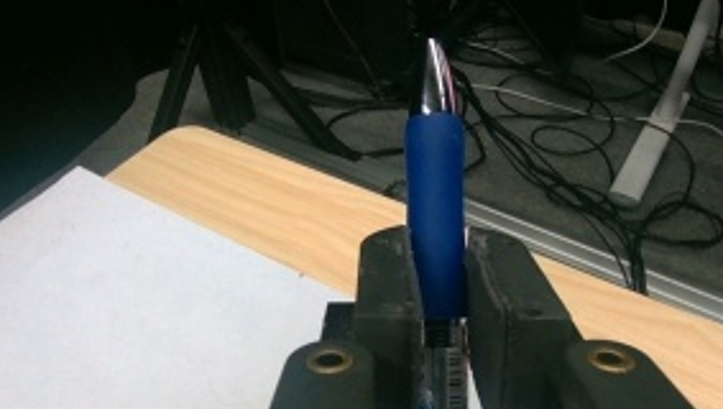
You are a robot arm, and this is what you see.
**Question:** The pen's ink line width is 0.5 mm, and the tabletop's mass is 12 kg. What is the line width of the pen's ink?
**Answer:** 0.5 mm

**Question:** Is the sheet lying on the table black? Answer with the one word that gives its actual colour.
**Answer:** White

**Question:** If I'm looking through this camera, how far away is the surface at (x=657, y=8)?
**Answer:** 61.3 inches

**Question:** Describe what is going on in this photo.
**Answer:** A dark gripper is holding an upright pen with a blue grip and a shiny metal tip. Behind it is a light wood-look tabletop with a plain sheet on it. Beyond the table, tangled cables lie across a grey floor.

